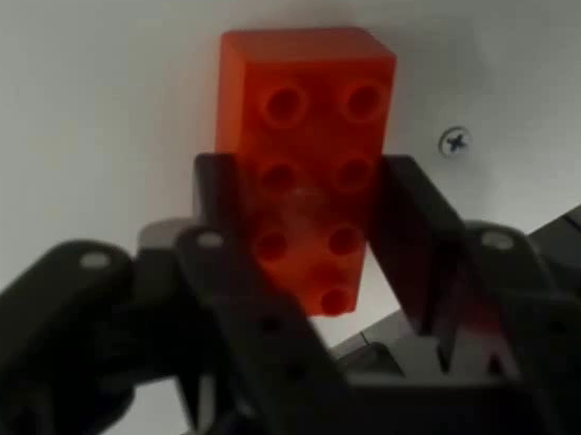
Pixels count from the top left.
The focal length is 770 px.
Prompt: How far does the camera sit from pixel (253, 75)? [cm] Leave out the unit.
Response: 14.6

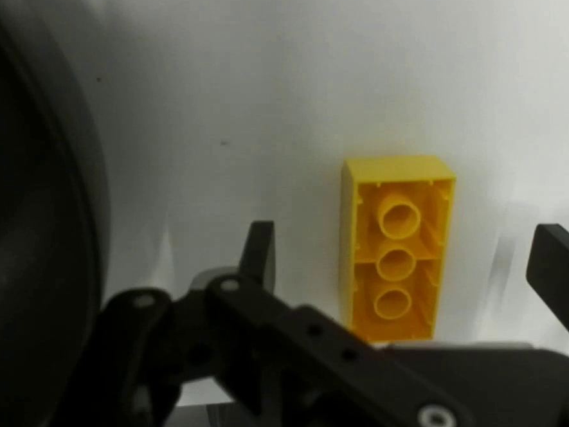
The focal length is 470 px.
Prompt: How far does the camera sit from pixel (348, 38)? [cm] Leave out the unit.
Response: 14.7

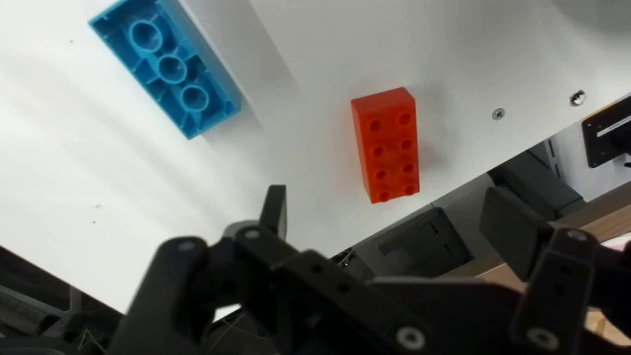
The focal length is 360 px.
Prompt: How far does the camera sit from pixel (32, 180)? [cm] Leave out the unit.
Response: 21.8

